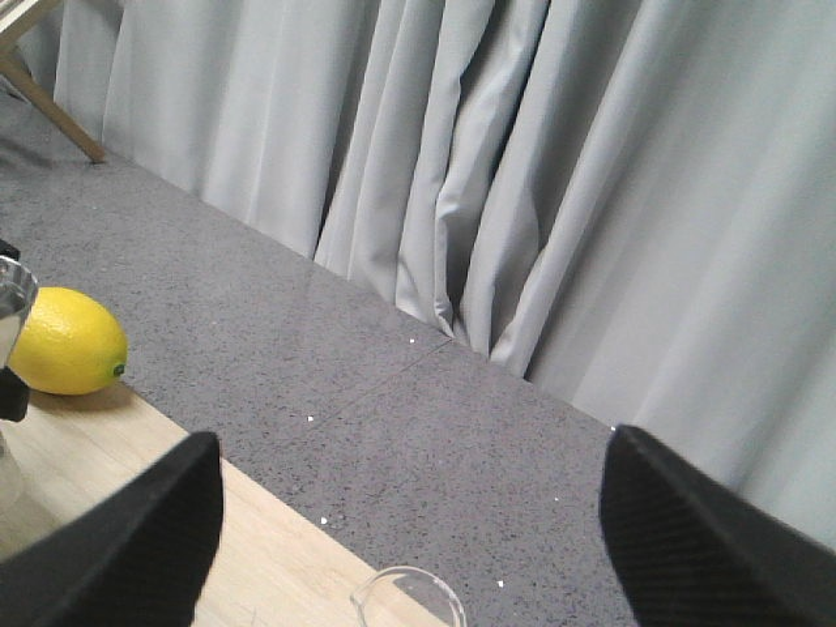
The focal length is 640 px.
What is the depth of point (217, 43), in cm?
78.3
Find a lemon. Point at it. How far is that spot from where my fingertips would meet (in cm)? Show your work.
Where the fingertips would meet: at (426, 473), depth ≈ 11.7 cm
Lemon: at (71, 349), depth ≈ 39.1 cm
Forward = object depth − fingertip depth = 39.1 − 11.7 = 27.4 cm
Right of the fingertips ≈ -21.4 cm
Down from the fingertips ≈ -0.2 cm
Straight-line distance = √(forward² + right² + down²) = √(27.4² + (-21.4)² + (-0.2)²) = 34.8 cm
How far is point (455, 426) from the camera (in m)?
0.555
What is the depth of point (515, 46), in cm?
57.3
